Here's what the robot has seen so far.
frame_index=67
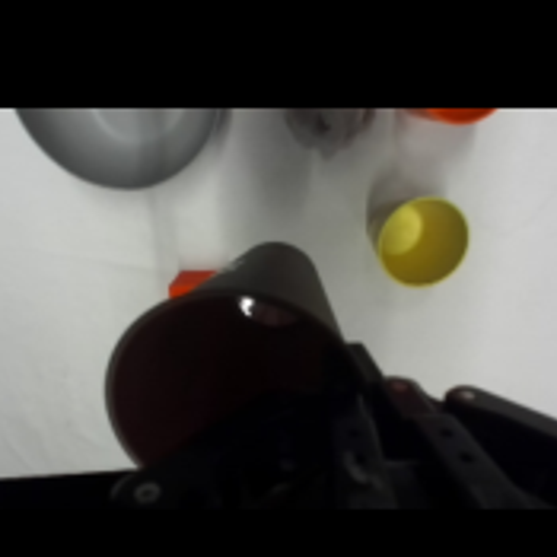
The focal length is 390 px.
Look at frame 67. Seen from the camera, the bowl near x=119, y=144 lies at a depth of 38.9 cm.
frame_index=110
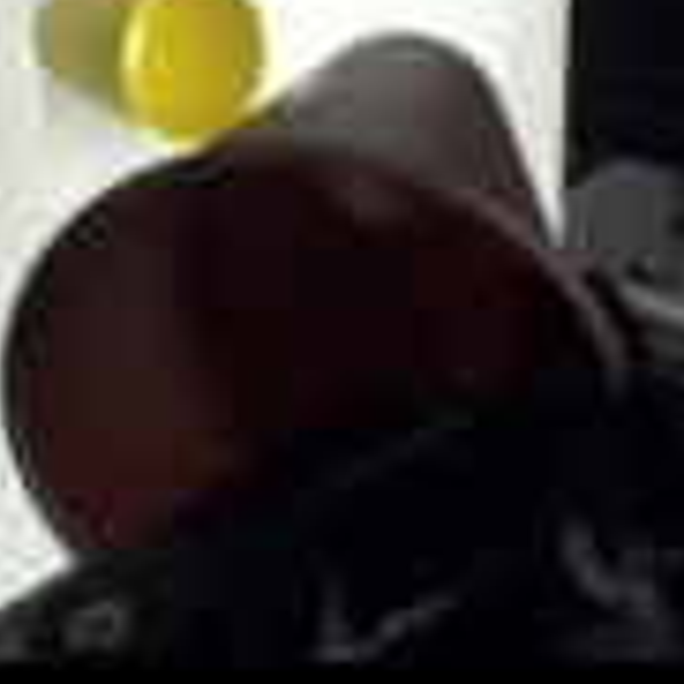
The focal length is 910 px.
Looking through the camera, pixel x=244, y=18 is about 42.3 cm away.
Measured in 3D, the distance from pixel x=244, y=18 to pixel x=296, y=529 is 37.1 cm.
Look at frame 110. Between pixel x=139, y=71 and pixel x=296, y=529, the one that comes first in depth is pixel x=296, y=529.
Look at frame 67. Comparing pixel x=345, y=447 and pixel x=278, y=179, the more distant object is pixel x=278, y=179.
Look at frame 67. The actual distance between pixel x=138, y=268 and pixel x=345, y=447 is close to 38.9 cm.
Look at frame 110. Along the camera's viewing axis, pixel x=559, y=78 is 75.3 cm out.
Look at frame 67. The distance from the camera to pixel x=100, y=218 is 41.5 cm.
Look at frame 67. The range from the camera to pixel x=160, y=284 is 43.4 cm.
